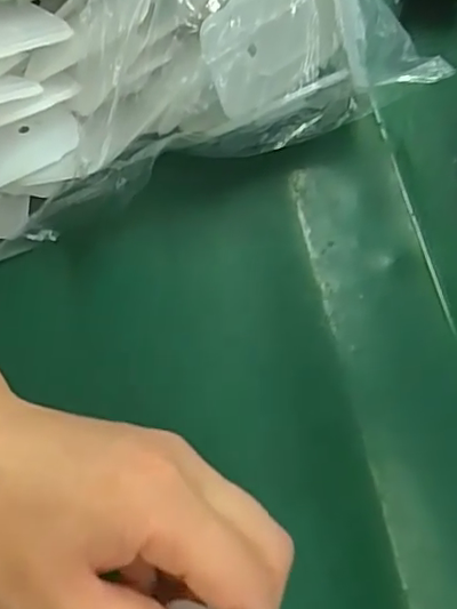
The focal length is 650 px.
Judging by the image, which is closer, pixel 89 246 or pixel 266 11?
pixel 266 11

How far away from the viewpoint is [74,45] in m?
0.269

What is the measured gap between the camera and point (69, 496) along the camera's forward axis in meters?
0.173

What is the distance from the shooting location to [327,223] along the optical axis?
0.294 metres

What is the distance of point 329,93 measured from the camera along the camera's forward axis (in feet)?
0.911

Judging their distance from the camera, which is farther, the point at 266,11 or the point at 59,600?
the point at 266,11

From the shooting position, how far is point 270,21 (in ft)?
0.819

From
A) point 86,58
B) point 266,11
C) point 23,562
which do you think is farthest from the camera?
point 86,58

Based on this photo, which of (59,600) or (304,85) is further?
(304,85)

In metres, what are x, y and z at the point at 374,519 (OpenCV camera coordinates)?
(0.056, 0.083, 0.263)

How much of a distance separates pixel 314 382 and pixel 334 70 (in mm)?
132

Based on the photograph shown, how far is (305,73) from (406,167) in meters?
0.079

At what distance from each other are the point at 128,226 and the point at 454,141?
163 mm

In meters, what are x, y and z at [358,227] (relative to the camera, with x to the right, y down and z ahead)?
(0.058, -0.035, 0.294)

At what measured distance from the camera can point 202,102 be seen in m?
0.259

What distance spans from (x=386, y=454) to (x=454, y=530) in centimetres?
3.7

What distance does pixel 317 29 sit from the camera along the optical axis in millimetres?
259

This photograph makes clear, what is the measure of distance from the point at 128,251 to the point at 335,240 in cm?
9.4

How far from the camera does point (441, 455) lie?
275mm

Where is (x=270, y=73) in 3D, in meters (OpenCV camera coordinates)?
(0.017, -0.094, 0.260)

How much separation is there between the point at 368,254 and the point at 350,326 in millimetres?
34

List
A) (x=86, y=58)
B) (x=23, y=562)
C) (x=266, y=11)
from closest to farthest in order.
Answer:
1. (x=23, y=562)
2. (x=266, y=11)
3. (x=86, y=58)

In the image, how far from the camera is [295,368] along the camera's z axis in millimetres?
285
